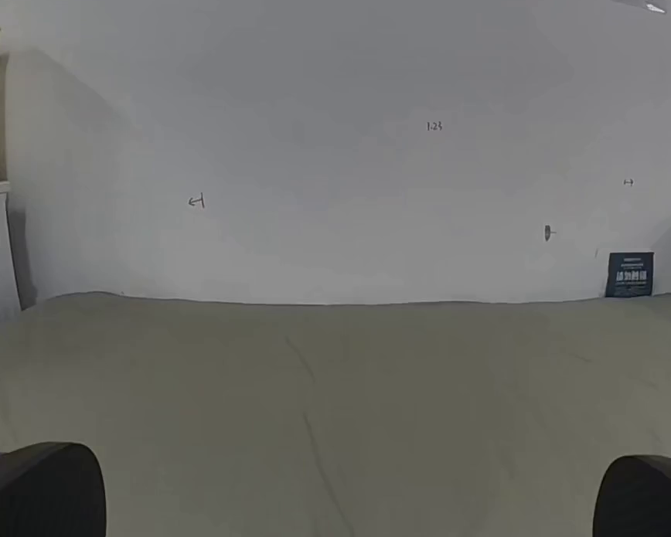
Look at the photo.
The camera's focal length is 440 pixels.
From the viewpoint of this photo, the surface at 412,75 is 105.8 centimeters away.
The distance from the camera to the surface at 264,216 is 116.3 centimeters.
The distance of the surface at 264,216 from the surface at 626,238 is about 106.5 centimeters.
The z-distance from the camera to the surface at 229,49 is 106.2 centimeters.
The image puts the surface at 438,91 at a depth of 106.4 centimeters.
In this image, the depth of the surface at 626,238 is roughly 112.7 centimeters.
Along the camera's viewing axis, the surface at 50,491 is 6.8 centimeters out.
